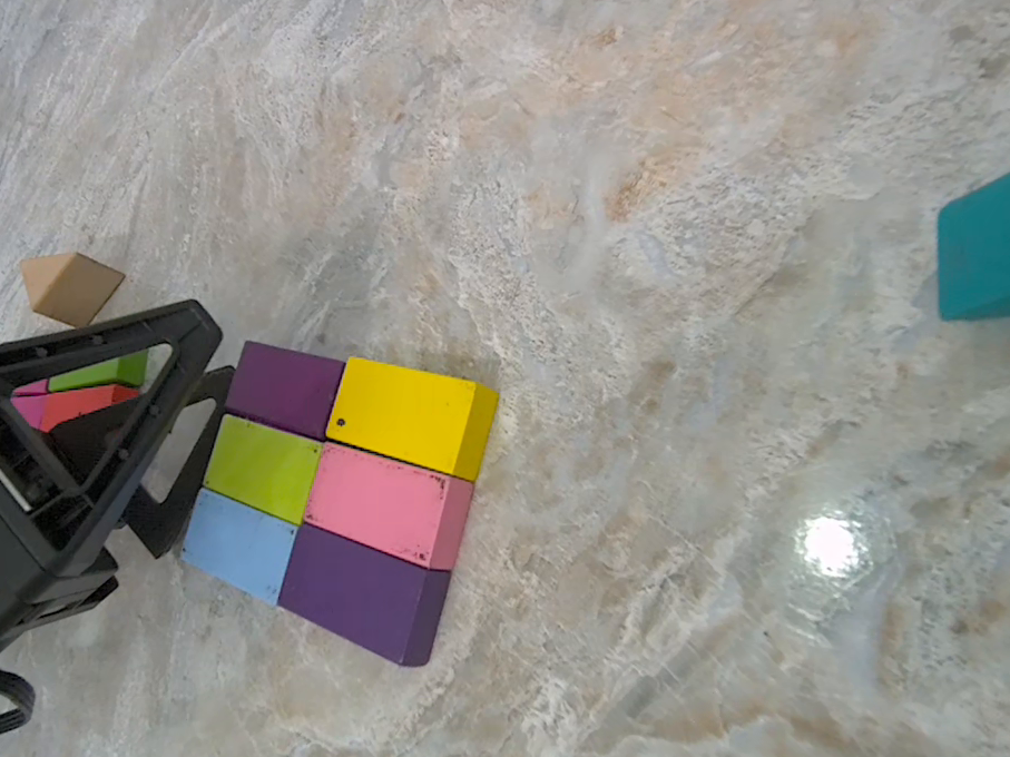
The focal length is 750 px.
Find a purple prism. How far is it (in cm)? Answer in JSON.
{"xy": [354, 589], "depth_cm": 25.7}
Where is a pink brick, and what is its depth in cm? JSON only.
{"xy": [383, 501], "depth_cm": 25.9}
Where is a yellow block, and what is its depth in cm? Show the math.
Location: (413, 418)
Opposite edges: (399, 460), (426, 372)
Apparent size = √((426 - 399)² + (460 - 372)²) = 92 px
Real size ≈ 3.0 cm
Distance from the camera = focal length × real size / apparent size = 750 × 3.0 / 92 = 24.5 cm
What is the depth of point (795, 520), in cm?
20.2
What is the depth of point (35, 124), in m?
0.511
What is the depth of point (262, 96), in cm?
37.8
